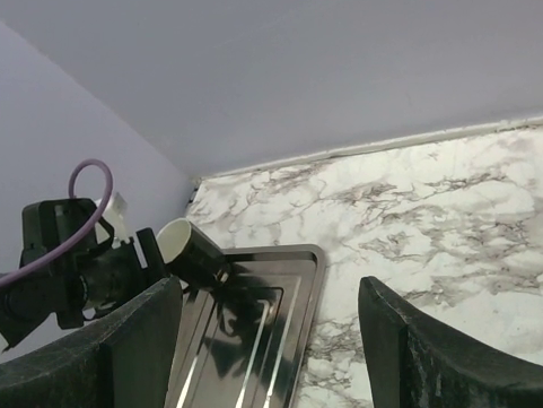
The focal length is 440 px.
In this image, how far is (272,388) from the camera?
553 millimetres

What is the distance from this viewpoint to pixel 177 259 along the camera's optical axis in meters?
0.64

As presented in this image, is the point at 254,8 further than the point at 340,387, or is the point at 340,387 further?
the point at 254,8

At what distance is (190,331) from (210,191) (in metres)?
0.30

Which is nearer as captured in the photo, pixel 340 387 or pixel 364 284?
pixel 364 284

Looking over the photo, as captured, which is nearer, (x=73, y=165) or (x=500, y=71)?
(x=500, y=71)

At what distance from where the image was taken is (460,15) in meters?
0.50

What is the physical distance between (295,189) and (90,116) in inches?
15.51

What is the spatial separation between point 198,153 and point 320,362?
1.648 feet

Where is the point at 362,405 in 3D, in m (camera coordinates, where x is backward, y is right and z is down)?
(-0.477, 0.102, 0.224)

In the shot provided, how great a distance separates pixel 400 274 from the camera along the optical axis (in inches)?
21.41

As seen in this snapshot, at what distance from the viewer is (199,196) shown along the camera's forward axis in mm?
903

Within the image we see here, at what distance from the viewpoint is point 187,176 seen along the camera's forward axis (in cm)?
97.3

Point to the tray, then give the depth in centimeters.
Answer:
(247, 385), 57.5 centimeters

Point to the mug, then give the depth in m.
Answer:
[189,257], 0.647 m

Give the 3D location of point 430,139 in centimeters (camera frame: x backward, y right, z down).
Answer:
(-63.9, 23.0, -9.3)

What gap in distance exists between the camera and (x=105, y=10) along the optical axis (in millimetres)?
656

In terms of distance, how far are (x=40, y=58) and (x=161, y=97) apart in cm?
20.5

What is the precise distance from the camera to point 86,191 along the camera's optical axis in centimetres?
79.1
